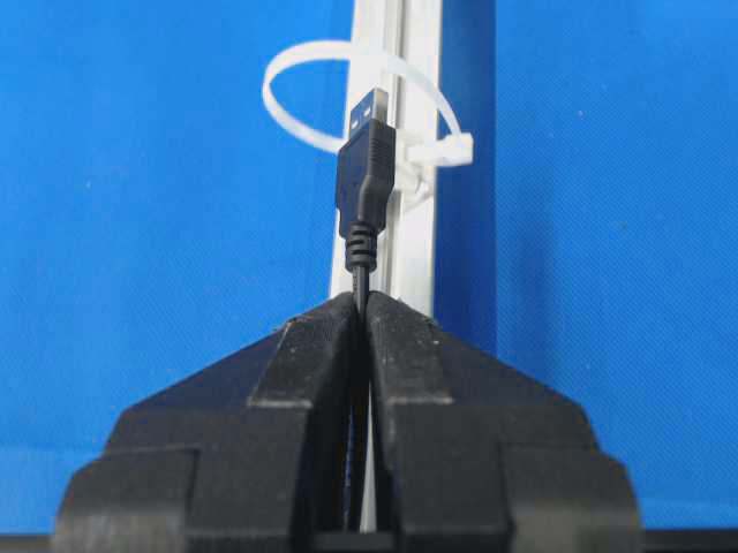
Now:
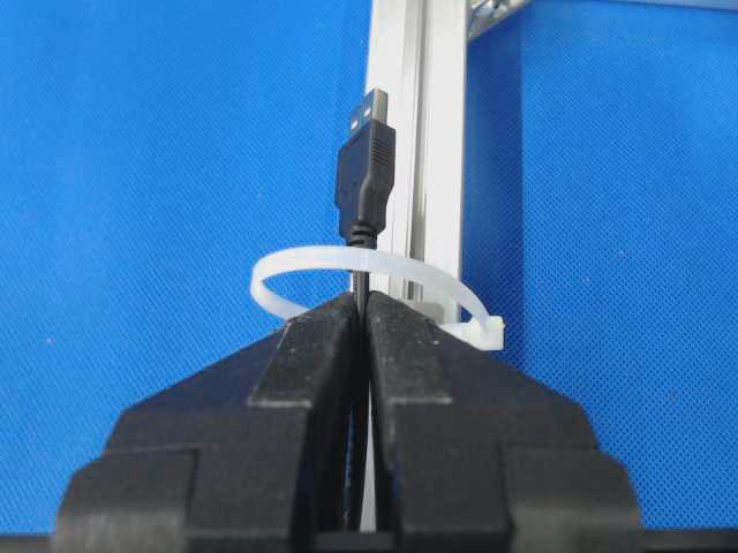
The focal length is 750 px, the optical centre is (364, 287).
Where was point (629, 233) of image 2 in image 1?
[588, 99]
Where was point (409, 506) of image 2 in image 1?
on the gripper
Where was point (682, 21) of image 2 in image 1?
out of view
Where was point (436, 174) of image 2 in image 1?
[422, 46]
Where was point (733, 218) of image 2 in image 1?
[678, 86]
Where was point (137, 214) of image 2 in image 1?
[166, 89]
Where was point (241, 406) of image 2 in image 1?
on the gripper
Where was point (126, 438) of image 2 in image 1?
on the gripper
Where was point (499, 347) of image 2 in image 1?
[471, 159]
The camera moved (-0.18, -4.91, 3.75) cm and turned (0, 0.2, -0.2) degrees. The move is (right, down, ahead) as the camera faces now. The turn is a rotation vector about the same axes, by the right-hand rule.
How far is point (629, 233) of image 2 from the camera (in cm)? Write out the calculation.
In image 1: (588, 99)
Lens distortion: small
Corrected for the turn = (588, 99) rotated by (0, -0.2, 0.2) degrees = (586, 100)
Shift in y = 100 - 233 = -133 px
Pixels from centre = 100 - 287 = -187 px
Depth = (focal length * move down - pixels from centre * move ahead) / shift = (750 * (-4.91) - (-187) * 3.75) / (-133) = (-3682.5 - (-701.25)) / (-133) = -2981.25 / (-133) = 22.4 cm
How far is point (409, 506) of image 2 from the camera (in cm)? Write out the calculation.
In image 1: it moves with the camera, so can't triangulate
Estimated depth ~ 7.3 cm
